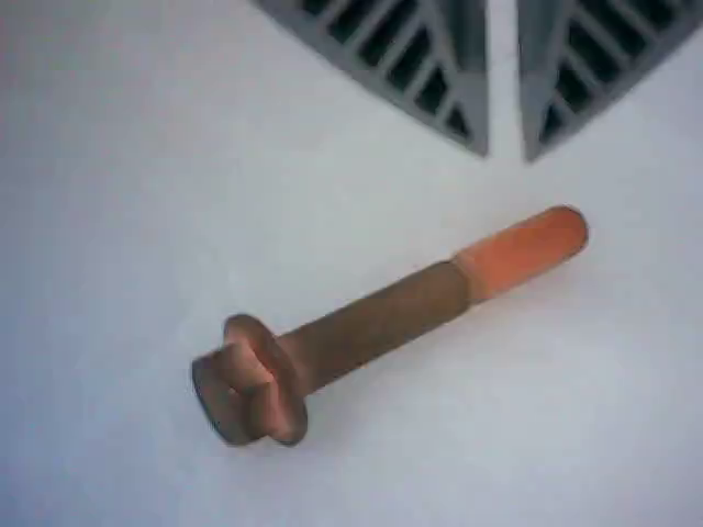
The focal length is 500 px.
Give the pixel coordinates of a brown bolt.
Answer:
(375,328)

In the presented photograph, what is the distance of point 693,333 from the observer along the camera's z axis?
0.584 ft

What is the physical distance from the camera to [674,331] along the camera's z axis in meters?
0.179

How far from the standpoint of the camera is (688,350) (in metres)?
0.180

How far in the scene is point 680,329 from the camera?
0.179 metres

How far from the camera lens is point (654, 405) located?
0.189 m
